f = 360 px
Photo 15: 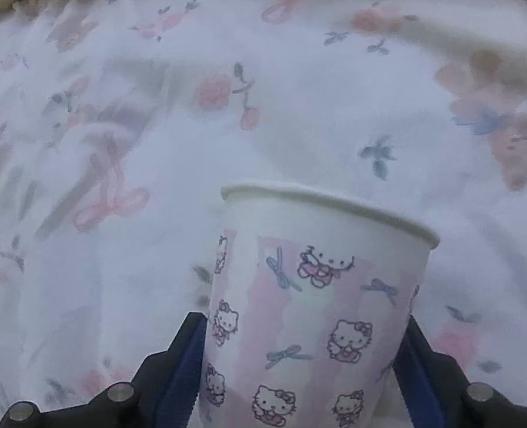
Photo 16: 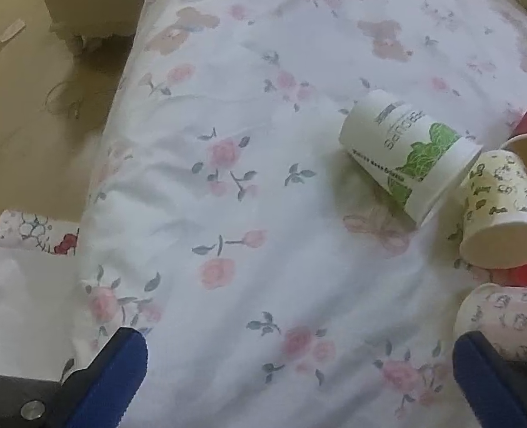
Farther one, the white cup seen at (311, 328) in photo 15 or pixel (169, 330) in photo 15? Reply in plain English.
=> Out of the white cup seen at (311, 328) in photo 15 and pixel (169, 330) in photo 15, the one further from the camera is pixel (169, 330) in photo 15.
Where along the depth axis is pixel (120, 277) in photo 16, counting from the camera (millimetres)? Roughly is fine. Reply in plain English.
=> The range from the camera to pixel (120, 277) in photo 16 is 189 mm.
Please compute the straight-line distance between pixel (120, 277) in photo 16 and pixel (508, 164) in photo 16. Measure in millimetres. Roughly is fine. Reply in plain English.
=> Pixel (508, 164) in photo 16 lies at a distance from pixel (120, 277) in photo 16 of about 266 mm.
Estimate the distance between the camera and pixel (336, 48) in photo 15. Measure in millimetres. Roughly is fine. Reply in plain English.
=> The photo places pixel (336, 48) in photo 15 at a depth of 184 mm.
